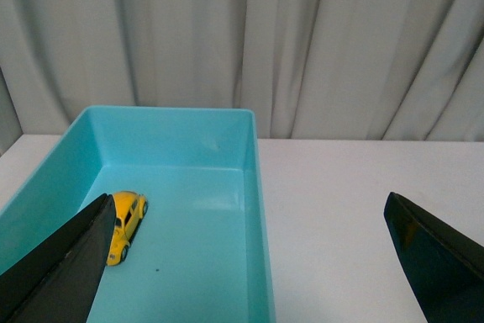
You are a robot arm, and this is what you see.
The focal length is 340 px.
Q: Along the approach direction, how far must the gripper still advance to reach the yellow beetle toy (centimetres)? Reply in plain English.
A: In the gripper's forward direction, the gap from the tips to the yellow beetle toy measures 18.6 centimetres.
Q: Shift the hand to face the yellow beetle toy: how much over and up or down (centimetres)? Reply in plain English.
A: Lining up the fingers on the yellow beetle toy means moving them 10.5 centimetres to the left and 20.6 centimetres down.
